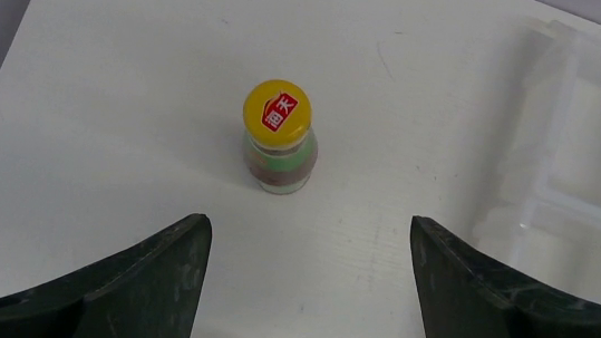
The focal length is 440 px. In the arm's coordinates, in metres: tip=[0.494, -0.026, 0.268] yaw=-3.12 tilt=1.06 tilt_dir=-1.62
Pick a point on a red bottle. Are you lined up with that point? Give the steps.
Red bottle: at (278, 143)
Where the gripper would land if lowered vertically: (286, 242)
Gap right in the picture ≈ -0.011 m
Gap up in the picture ≈ 0.044 m
Picture right, in the arm's axes = (cos(yaw), sin(yaw)) = (cos(-3.12), sin(-3.12)) = (-1.000, -0.022)
Picture up, in the arm's axes = (-sin(yaw), cos(yaw)) = (0.022, -1.000)
Move = gap right × picture right + gap up × picture up = -0.011 × (-1.000, -0.022) + 0.044 × (0.022, -1.000) = (0.012, -0.044) m
Target = tip + move = (0.494, -0.026) + (0.012, -0.044) = (0.506, -0.070) m
Distance to move = √(0.012² + (-0.044)²) = 0.046 m
Lined up (within 0.02 m)? 0.046 ≥ 0.02, so no
